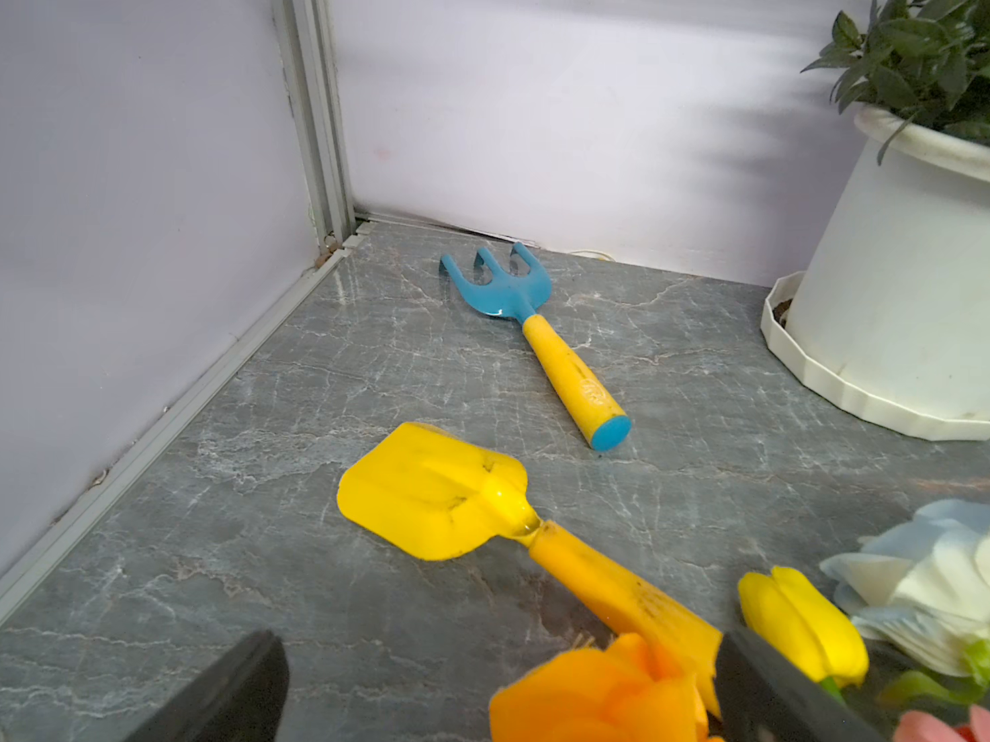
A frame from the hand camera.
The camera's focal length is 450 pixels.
From this camera angle, which side of the yellow shovel at 430,491 should you search to find the orange tulip at 601,723: right or left? right
If the photo were read like a map with north at the top, which of the orange tulip at 601,723 or the white rose at 972,572 would be further north? the white rose
Seen from the camera, to align the gripper with the white rose at 972,572, should I move the white rose at 972,572 left or right? left
If the aim is to nudge the white rose at 972,572 so it ends up nearer the orange tulip at 601,723, should the gripper contact the white rose at 972,572 on its right or left side from the camera's perspective? right
